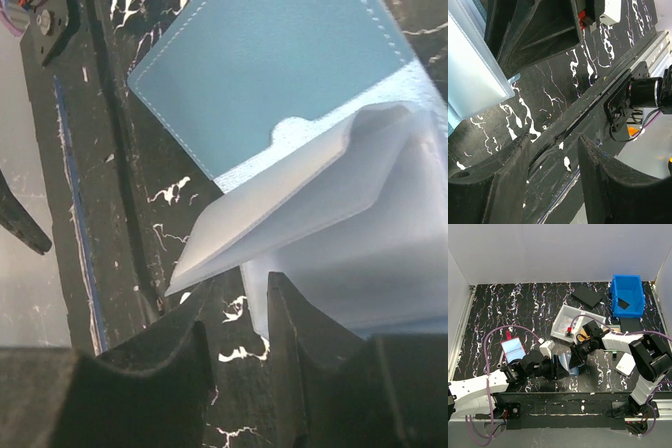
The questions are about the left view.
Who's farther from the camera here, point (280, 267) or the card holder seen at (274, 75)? point (280, 267)
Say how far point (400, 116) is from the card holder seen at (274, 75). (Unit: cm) ~4.7 cm
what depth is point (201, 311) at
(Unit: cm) ~10.0 cm
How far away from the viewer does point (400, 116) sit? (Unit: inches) ~5.1 in
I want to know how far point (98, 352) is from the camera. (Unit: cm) ~31.9 cm
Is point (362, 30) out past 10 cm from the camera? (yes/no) yes
